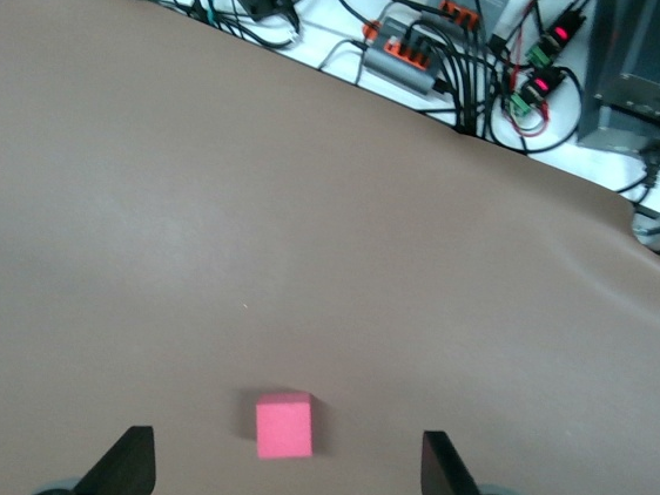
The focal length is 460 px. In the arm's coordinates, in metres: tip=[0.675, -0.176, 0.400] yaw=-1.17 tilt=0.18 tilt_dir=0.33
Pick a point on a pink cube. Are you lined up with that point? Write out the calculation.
Pink cube: pixel (283, 413)
Where the gripper would land: (306, 364)
Offset right in the image ≈ -0.025 m
Offset up in the image ≈ -0.049 m
Image right, in the arm's axes = (cos(yaw), sin(yaw)) = (cos(-1.17), sin(-1.17)) = (0.390, -0.921)
Image up, in the arm's axes = (-sin(yaw), cos(yaw)) = (0.921, 0.390)
Move = offset right × image right + offset up × image up = -0.025 × (0.390, -0.921) + (-0.049) × (0.921, 0.390) = (-0.055, 0.004) m
Goal = tip + move = (0.675, -0.176) + (-0.055, 0.004) = (0.620, -0.172) m
Distance to move = √((-0.055)² + 0.004²) = 0.055 m
Lined up (within 0.02 m)? 0.055 ≥ 0.02, so no
